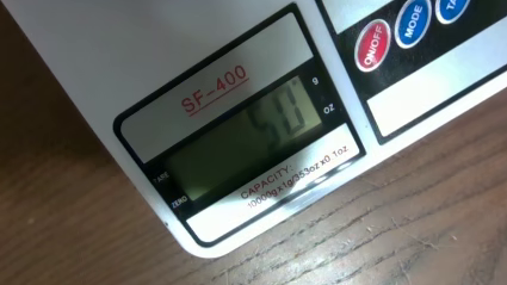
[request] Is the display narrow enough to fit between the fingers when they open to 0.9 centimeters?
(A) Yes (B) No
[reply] (B)
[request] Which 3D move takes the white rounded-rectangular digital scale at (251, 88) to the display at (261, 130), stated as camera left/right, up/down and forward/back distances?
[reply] 0.4 centimeters right, 1.2 centimeters down, 0.6 centimeters forward.
